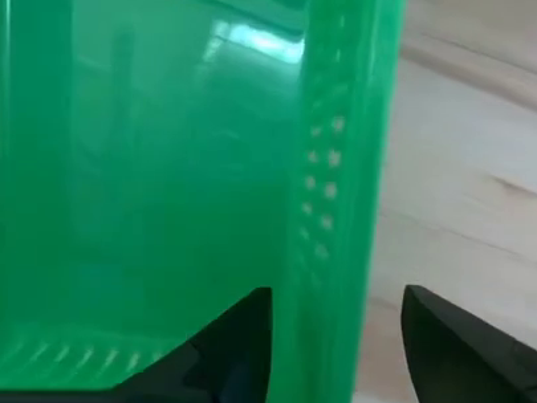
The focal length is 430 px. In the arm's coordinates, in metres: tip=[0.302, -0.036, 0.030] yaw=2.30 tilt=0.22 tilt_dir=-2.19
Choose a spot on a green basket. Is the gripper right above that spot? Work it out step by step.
Green basket: at (125, 135)
Going straight down, the gripper lands at: (335, 270)
Gap right in the image ≈ -0.067 m
Gap up in the image ≈ 0.044 m
Image right, in the arm's axes = (cos(yaw), sin(yaw)) = (cos(2.30), sin(2.30)) = (-0.666, 0.746)
Image up, in the arm's axes = (-sin(yaw), cos(yaw)) = (-0.746, -0.666)
Move = gap right × image right + gap up × image up = -0.067 × (-0.666, 0.746) + 0.044 × (-0.746, -0.666) = (0.012, -0.079) m
Target = tip + move = (0.302, -0.036) + (0.012, -0.079) = (0.314, -0.115) m
Length of the move = √(0.012² + (-0.079)²) = 0.080 m
Lined up (within 0.02 m)? 0.080 ≥ 0.02, so no
